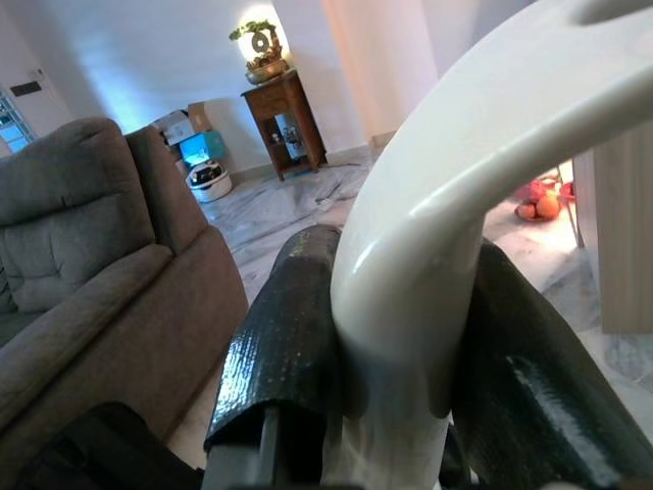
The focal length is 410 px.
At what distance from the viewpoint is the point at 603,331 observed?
1.08 m

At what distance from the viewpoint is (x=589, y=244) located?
1.11 metres

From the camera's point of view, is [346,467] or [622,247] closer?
[346,467]

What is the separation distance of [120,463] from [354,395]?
109.8 centimetres

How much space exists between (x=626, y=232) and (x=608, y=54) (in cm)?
105.3

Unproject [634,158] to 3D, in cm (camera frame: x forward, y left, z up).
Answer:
(83.9, -62.3, 16.2)

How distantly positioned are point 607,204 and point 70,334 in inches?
49.35

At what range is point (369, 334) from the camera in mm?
61

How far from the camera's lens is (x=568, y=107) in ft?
0.21

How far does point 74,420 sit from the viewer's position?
0.94 meters

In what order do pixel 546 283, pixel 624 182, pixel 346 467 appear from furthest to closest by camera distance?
pixel 546 283, pixel 624 182, pixel 346 467

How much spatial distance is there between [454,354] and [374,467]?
34mm

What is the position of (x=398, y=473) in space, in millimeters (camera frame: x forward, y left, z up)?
(85, -15, -48)

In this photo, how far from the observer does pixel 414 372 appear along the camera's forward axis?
0.06 metres

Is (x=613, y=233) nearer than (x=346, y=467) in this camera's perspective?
No

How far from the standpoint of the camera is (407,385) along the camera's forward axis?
0.07m

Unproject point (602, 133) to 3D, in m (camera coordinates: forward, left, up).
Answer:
(0.069, -0.046, 0.018)

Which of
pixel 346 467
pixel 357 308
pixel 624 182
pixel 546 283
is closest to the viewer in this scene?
pixel 357 308

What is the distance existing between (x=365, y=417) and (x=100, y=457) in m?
1.09

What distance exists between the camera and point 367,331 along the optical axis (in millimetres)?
60

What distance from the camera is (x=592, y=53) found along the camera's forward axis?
0.219 ft

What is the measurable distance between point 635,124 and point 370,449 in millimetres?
75

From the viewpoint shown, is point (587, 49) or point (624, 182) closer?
point (587, 49)
